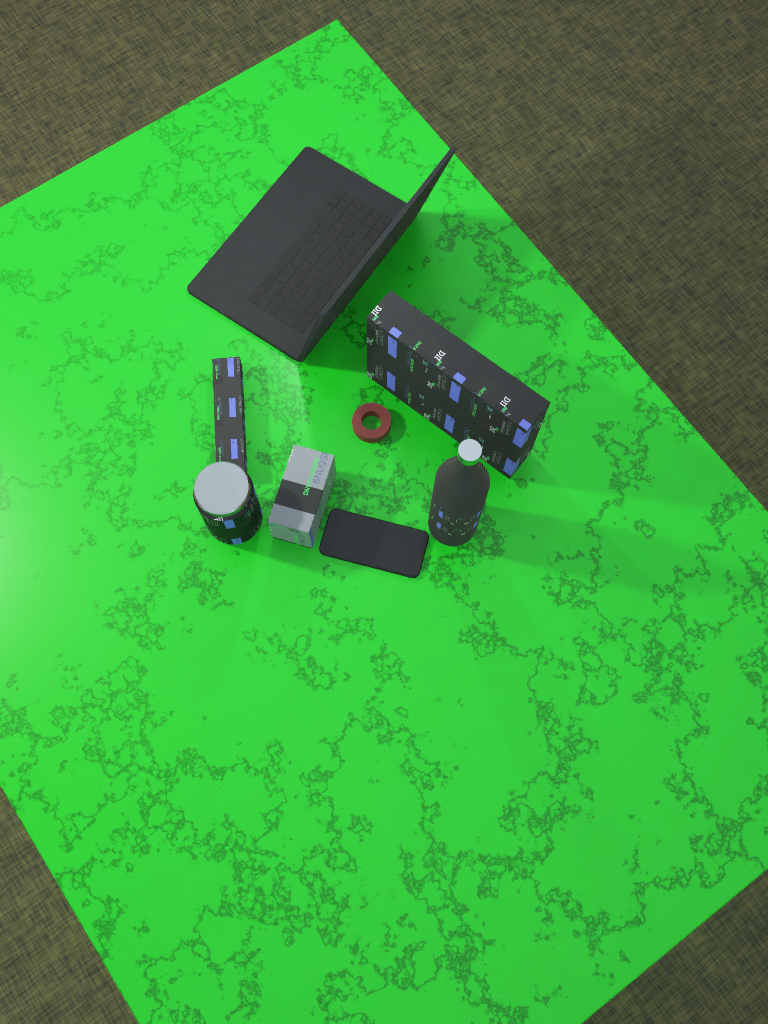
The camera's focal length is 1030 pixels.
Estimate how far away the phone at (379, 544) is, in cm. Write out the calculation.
Real size ≈ 15.5 cm
Edge pixels: (324, 530), (423, 555)
Apparent size = √((423 − 324)² + (555 − 530)²) = 102 px
Depth = focal length × real size ÷ apparent size = 1030 × 15.5 ÷ 102 = 156.5 cm
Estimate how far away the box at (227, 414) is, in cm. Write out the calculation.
Real size ≈ 4.6 cm
Edge pixels: (214, 415), (244, 414)
Apparent size = √((244 − 214)² + (415 − 414)²) = 30 px
Depth = focal length × real size ÷ apparent size = 1030 × 4.6 ÷ 30 = 157.9 cm
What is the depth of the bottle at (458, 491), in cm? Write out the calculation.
Real size ≈ 7.3 cm
Edge pixels: (433, 488), (486, 496)
Apparent size = √((486 − 433)² + (496 − 488)²) = 54 px
Depth = focal length × real size ÷ apparent size = 1030 × 7.3 ÷ 54 = 139.2 cm
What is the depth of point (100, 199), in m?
1.760
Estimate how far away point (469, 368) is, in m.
1.452
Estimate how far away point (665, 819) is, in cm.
144.8
